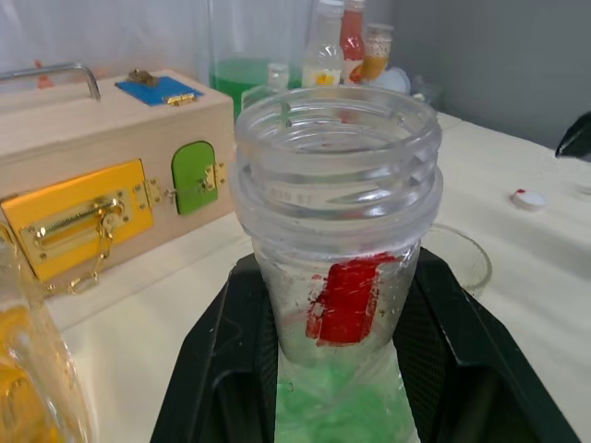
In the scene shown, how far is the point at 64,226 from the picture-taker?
28.7 cm

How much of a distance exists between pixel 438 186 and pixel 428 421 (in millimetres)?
43

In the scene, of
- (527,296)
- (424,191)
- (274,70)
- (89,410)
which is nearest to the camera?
(424,191)

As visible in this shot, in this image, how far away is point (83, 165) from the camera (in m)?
0.286

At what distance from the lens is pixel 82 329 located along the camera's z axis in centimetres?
30.1

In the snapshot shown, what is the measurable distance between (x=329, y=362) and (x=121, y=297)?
1.000 ft

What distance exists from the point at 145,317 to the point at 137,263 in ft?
0.223

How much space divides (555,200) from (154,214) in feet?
1.711

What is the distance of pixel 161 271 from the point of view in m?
0.356

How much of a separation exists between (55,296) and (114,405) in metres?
0.117

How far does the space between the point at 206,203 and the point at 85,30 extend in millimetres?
220

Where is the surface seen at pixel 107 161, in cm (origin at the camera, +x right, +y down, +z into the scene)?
(-15.6, -4.8, 29.8)

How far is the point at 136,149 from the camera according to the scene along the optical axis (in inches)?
12.25

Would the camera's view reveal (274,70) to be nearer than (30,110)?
No

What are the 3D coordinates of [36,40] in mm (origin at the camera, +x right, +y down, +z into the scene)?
(-264, -184, 365)

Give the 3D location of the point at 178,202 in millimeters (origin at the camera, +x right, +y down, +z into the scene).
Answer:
(-117, -18, 364)

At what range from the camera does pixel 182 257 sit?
0.372m

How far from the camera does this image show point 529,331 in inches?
12.51

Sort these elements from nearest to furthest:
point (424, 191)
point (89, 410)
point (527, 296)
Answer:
1. point (424, 191)
2. point (89, 410)
3. point (527, 296)

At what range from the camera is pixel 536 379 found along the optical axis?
57mm

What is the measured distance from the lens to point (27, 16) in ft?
1.154

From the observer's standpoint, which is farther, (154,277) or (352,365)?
(154,277)

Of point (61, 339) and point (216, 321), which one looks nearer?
point (216, 321)
